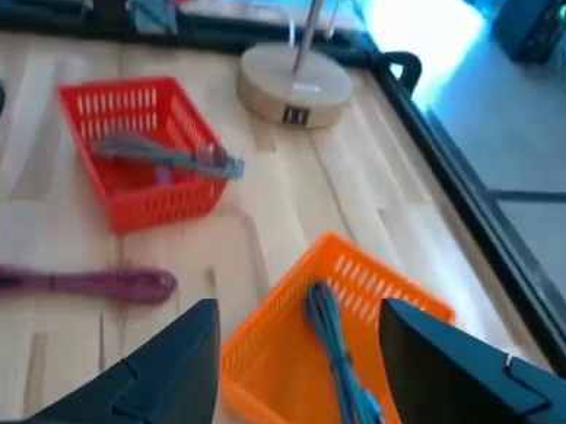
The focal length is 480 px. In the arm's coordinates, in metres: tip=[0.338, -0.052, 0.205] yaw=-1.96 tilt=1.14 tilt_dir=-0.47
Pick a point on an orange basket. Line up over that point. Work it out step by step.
Orange basket: at (276, 378)
Spot straight below the gripper: below the image
Error right in the image ~ 0.033 m
Error up in the image ~ 0.104 m
Image right, in the arm's axes = (cos(yaw), sin(yaw)) = (cos(-1.96), sin(-1.96)) = (-0.379, -0.925)
Image up, in the arm's axes = (-sin(yaw), cos(yaw)) = (0.925, -0.379)
Move = error right * image right + error up * image up = 0.033 * (-0.379, -0.925) + 0.104 * (0.925, -0.379) = (0.084, -0.070) m
Goal = tip + move = (0.338, -0.052) + (0.084, -0.070) = (0.422, -0.122) m
Length of the move = sqrt(0.084**2 + (-0.070)**2) = 0.109 m
Lined up before the move (within 0.02 m)? 0.109 >= 0.02, so no
